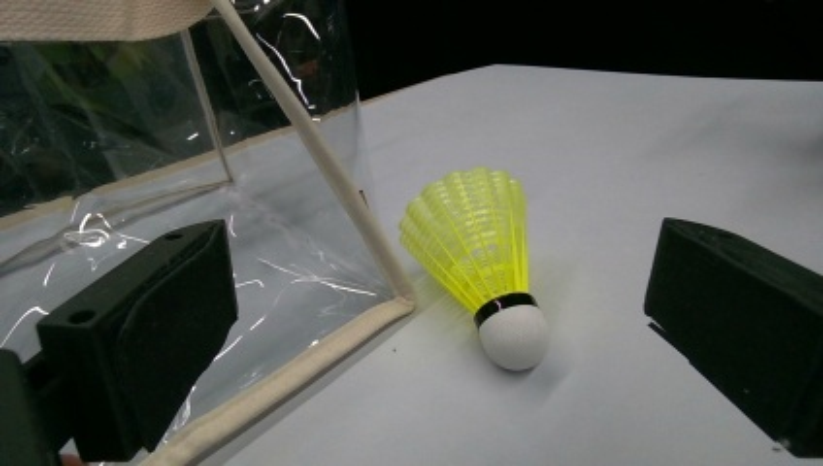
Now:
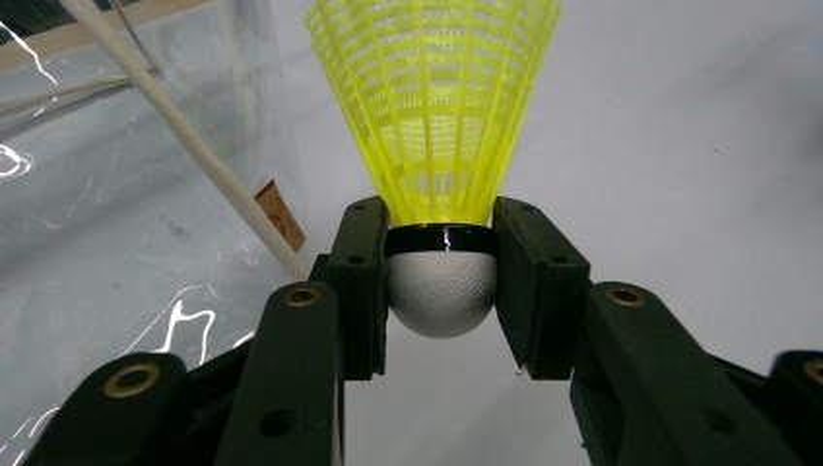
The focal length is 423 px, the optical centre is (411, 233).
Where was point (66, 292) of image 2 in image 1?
hidden
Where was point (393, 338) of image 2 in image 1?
hidden
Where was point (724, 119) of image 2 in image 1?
[703, 156]
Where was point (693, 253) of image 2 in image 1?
hidden
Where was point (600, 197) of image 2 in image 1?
[619, 209]
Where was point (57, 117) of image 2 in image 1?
[161, 211]
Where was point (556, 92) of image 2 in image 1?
[560, 156]
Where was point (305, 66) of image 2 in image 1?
[355, 164]
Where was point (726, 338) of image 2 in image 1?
hidden
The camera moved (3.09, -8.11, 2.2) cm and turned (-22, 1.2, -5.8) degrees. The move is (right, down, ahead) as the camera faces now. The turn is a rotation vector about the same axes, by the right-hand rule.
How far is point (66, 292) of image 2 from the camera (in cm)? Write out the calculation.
Match in image 1: hidden, so can't triangulate
Estimated depth ~ 19.1 cm
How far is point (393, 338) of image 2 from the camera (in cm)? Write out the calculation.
Match in image 1: hidden, so can't triangulate
Estimated depth ~ 17.5 cm
